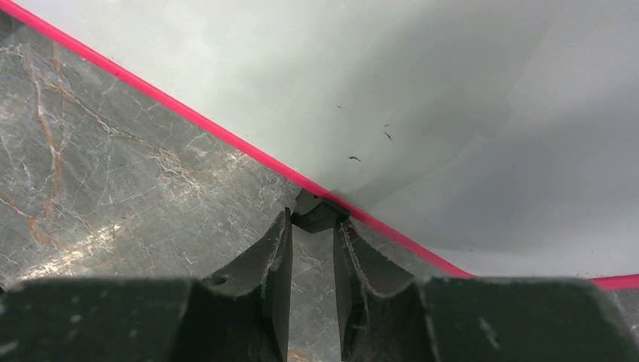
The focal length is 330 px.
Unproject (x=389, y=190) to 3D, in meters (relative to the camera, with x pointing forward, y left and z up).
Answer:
(0.162, -0.036, -0.004)

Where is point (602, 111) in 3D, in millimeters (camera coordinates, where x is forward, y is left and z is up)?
(145, -128, 32)

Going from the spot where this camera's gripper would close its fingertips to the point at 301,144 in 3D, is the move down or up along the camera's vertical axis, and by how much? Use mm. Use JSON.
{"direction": "up", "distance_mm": 34}

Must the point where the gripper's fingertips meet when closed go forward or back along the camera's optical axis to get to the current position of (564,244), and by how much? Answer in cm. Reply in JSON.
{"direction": "forward", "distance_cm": 2.7}

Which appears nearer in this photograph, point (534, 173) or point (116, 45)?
point (116, 45)

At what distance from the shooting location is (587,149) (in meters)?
0.152

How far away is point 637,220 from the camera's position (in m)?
0.169

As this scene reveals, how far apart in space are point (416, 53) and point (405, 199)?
69 mm

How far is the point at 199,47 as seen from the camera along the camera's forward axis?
13.3cm

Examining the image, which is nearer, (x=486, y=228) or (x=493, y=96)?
(x=493, y=96)

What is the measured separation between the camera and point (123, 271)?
170mm

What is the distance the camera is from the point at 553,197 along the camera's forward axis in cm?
16.4

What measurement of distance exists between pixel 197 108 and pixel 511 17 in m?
0.136

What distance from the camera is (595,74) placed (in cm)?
13.9

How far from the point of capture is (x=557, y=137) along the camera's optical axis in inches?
5.91

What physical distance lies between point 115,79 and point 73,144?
1.47 inches

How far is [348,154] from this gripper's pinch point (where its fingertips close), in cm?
3.4

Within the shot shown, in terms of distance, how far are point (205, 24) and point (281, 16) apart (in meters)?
0.031

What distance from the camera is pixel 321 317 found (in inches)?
7.27

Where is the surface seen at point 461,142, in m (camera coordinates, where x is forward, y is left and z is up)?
(0.152, -0.067, 0.019)

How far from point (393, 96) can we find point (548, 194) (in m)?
0.096

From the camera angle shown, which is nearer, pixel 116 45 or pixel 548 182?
pixel 116 45

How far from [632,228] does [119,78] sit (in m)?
0.261

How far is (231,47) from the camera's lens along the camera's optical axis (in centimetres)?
13.2

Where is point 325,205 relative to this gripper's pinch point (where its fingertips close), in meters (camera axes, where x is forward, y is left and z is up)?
(0.000, -0.005, 0.006)
